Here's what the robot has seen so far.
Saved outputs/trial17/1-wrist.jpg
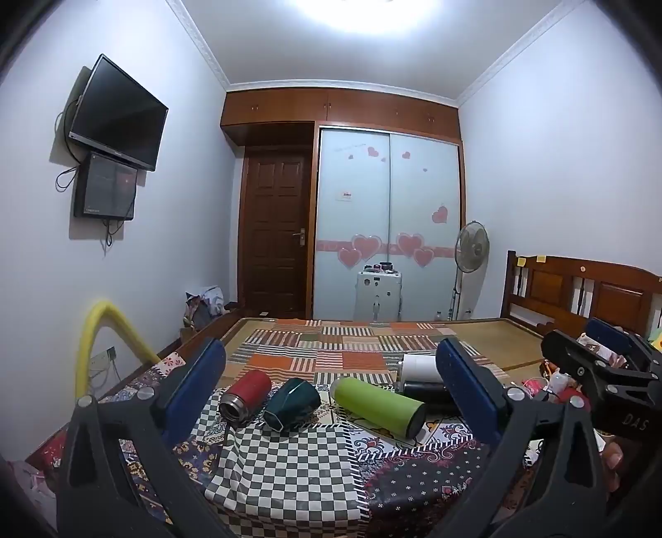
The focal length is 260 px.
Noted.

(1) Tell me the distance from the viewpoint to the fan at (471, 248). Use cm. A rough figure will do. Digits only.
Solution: 182
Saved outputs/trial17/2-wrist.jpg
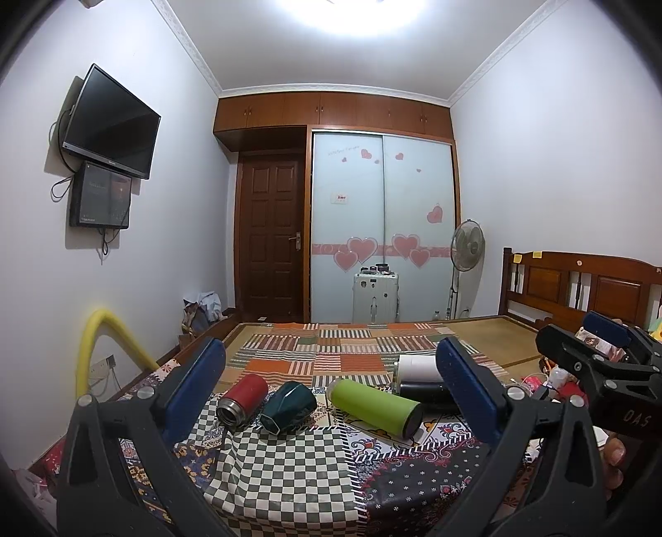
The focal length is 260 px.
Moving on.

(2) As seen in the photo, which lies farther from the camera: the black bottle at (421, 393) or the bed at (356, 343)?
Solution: bed
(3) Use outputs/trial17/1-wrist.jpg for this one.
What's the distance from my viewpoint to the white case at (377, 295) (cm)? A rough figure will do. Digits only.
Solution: 199
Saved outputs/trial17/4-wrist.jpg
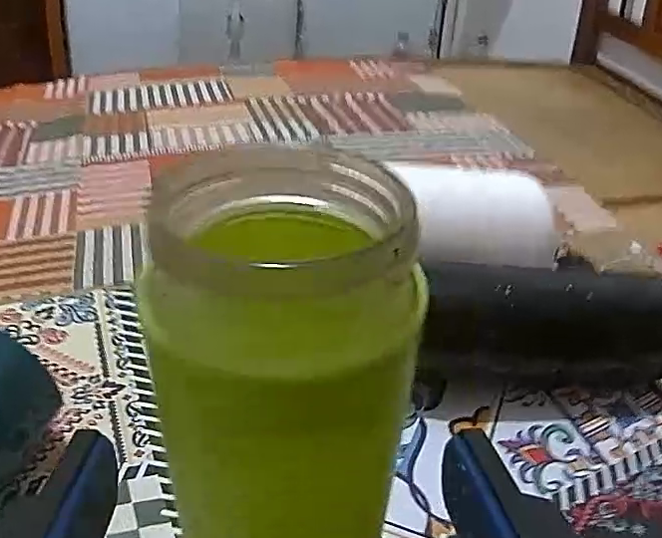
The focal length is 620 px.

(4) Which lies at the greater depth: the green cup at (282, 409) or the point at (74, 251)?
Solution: point at (74, 251)
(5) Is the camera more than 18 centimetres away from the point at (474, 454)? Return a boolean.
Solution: false
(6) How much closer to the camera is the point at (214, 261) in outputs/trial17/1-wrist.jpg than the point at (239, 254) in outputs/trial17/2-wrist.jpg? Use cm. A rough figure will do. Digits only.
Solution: 45
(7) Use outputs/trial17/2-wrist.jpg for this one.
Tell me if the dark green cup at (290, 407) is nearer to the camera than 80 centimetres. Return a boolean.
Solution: true
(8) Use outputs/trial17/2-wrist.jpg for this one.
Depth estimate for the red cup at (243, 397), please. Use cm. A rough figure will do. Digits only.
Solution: 37
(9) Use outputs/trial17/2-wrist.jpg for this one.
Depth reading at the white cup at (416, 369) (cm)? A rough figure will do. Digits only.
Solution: 45
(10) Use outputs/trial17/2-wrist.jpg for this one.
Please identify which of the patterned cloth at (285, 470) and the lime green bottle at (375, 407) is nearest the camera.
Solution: patterned cloth
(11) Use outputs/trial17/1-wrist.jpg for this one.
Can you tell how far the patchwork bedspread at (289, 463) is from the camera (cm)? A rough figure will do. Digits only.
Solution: 27
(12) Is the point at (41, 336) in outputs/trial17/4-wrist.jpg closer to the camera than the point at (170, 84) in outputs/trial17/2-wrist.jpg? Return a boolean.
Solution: true
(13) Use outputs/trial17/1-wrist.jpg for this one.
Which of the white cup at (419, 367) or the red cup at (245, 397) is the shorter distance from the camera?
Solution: red cup
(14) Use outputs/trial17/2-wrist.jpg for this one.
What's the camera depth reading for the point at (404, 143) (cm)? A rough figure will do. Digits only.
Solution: 228
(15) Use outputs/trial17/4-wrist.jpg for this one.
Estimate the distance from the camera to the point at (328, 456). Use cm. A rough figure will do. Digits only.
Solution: 12
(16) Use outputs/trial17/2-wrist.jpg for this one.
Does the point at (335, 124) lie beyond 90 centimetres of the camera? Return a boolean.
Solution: true
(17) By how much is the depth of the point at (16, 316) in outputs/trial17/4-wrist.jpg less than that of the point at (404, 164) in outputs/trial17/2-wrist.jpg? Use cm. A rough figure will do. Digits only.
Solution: 195
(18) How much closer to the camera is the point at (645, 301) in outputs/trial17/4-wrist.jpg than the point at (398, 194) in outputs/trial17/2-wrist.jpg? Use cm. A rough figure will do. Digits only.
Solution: 202
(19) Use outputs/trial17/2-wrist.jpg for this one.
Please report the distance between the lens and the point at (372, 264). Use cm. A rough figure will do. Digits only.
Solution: 237
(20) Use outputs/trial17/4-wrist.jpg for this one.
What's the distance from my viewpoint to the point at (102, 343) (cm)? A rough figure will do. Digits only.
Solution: 34
